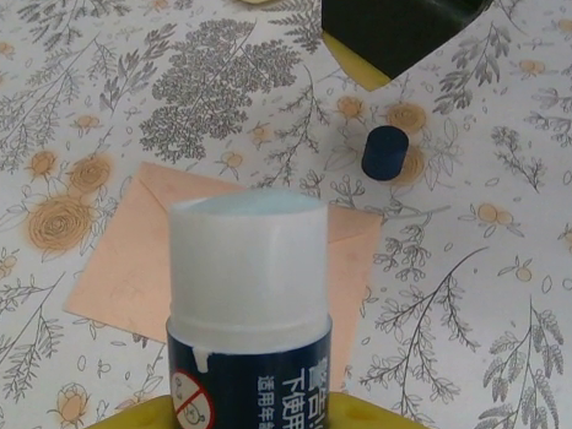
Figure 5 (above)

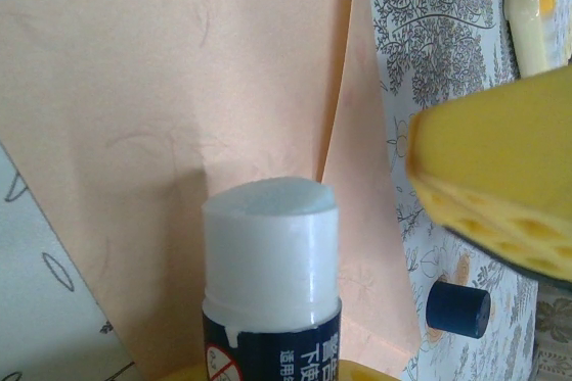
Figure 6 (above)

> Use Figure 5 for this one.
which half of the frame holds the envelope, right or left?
Left.
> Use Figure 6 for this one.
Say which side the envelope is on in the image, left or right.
Left.
